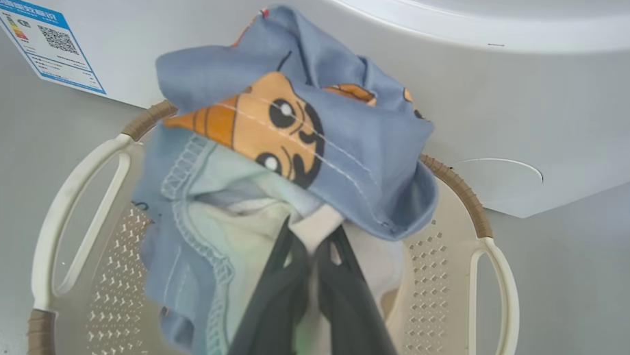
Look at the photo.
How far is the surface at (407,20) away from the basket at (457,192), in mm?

~148 millimetres

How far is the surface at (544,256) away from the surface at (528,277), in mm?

~41 millimetres

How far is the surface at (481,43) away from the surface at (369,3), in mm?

~77 millimetres

